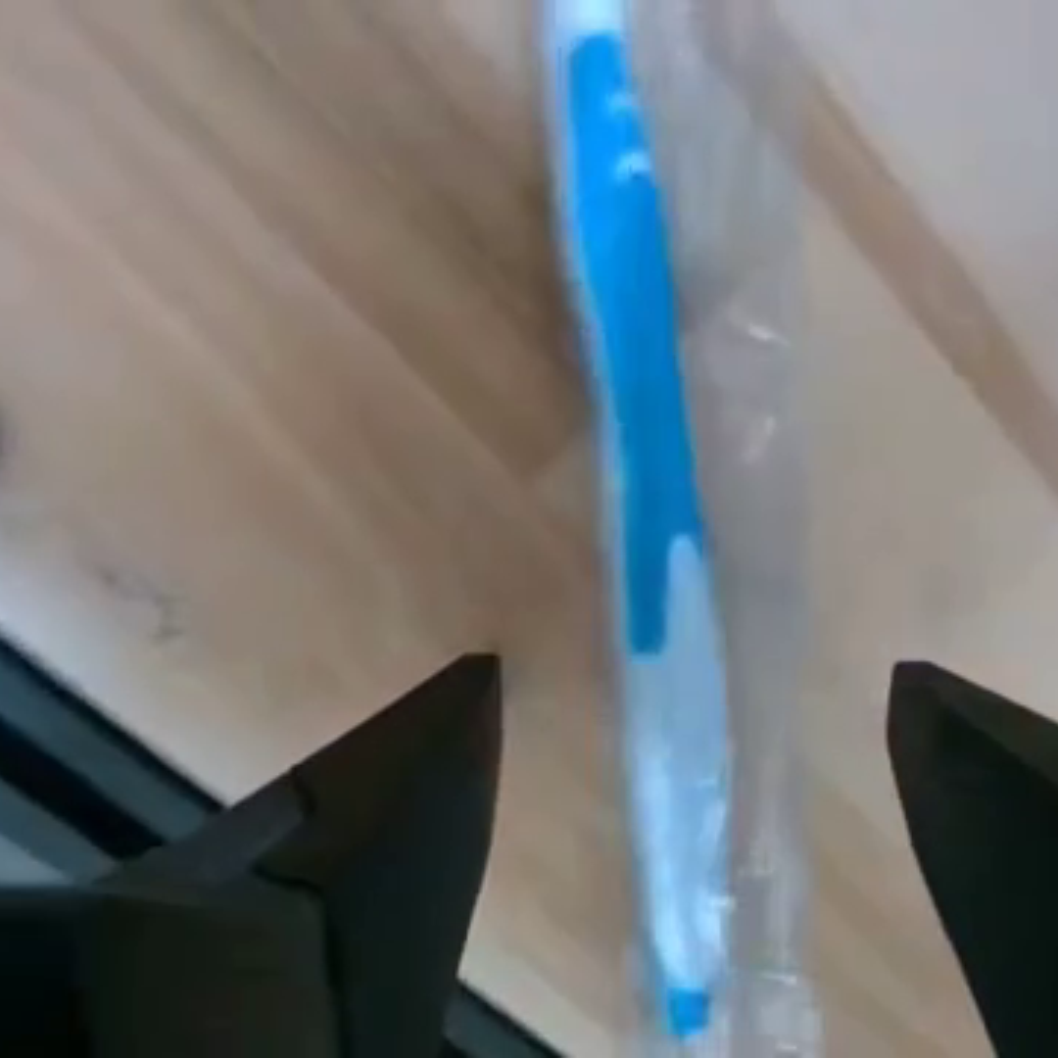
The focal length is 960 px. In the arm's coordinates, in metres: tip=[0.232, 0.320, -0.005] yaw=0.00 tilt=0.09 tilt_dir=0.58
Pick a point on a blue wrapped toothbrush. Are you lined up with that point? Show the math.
Blue wrapped toothbrush: pixel (639, 501)
Going straight down, the gripper lands at: (700, 693)
Offset right in the picture ≈ -0.008 m
Offset up in the picture ≈ 0.024 m
Picture right, in the arm's axes = (cos(yaw), sin(yaw)) = (cos(0.00), sin(0.00)) = (1.000, 0.000)
Picture up, in the arm's axes = (-sin(yaw), cos(yaw)) = (0.000, 1.000)
Move = offset right × picture right + offset up × picture up = -0.008 × (1.000, 0.000) + 0.024 × (0.000, 1.000) = (-0.008, 0.024) m
Goal = tip + move = (0.232, 0.320) + (-0.008, 0.024) = (0.224, 0.344) m
Length of the move = √((-0.008)² + 0.024²) = 0.025 m
Lined up (within 0.02 m)? 0.025 ≥ 0.02, so no
